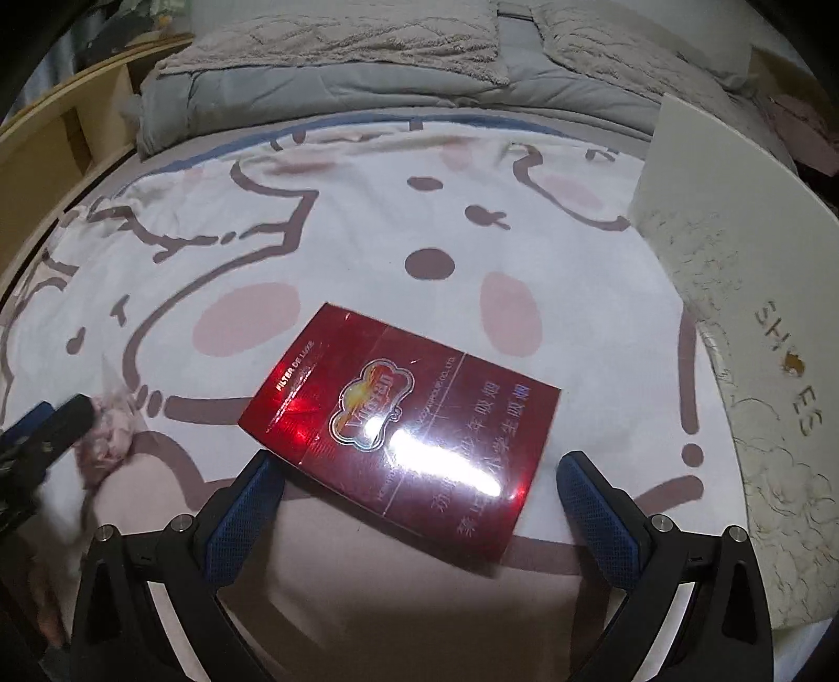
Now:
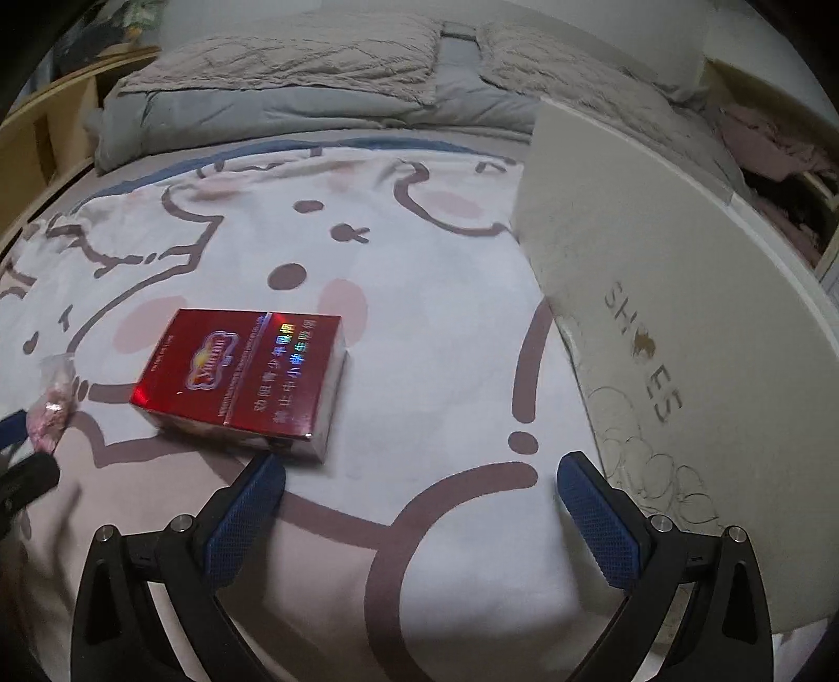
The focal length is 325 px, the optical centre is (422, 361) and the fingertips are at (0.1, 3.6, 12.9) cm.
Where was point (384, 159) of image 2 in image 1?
[493, 138]
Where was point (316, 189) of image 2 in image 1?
[430, 165]
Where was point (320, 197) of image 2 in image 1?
[437, 174]
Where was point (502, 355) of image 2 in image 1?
[664, 364]
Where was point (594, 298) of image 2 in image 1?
[742, 311]
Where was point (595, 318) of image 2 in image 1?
[744, 331]
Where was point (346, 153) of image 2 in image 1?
[451, 129]
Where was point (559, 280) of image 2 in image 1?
[700, 286]
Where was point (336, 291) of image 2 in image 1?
[498, 286]
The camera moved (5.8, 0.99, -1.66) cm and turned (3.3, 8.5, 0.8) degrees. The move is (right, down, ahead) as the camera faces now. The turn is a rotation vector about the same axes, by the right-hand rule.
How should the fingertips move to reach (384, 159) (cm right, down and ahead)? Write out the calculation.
Match in image 1: (493, 138)
Lens distortion: too large to triangulate
Depth by eye ≈ 24.9 cm
Right of the camera ≈ -3.4 cm
Down from the camera ≈ -18.0 cm
From the fingertips = (right, down, depth) - fingertips = (-3.4, -18.0, 24.9) - (0.1, 3.6, 12.9) = (-3.5, -21.6, 12.0) cm
Would the fingertips close on that exact spot? no
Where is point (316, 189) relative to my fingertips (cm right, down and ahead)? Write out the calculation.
Match in image 1: (430, 165)
Lens distortion: too large to triangulate
Depth by eye ≈ 22.8 cm
Right of the camera ≈ -8.6 cm
Down from the camera ≈ -14.0 cm
From the fingertips = (right, down, depth) - fingertips = (-8.6, -14.0, 22.8) - (0.1, 3.6, 12.9) = (-8.7, -17.6, 9.9) cm
Would the fingertips close on that exact spot? no
